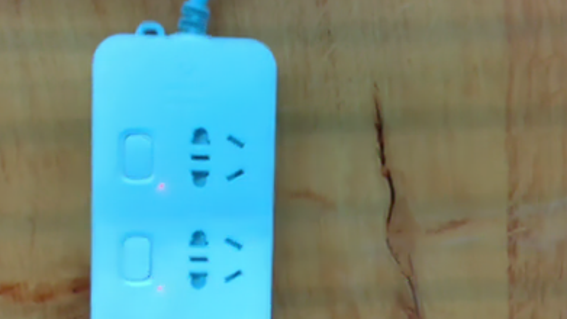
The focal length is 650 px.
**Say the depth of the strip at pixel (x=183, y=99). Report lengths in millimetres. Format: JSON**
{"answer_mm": 263}

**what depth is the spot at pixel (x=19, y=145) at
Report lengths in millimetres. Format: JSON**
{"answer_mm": 286}

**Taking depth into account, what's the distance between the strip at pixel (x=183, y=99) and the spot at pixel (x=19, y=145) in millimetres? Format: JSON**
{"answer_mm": 81}

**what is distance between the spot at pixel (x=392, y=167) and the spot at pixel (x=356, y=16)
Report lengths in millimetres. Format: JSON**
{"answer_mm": 70}

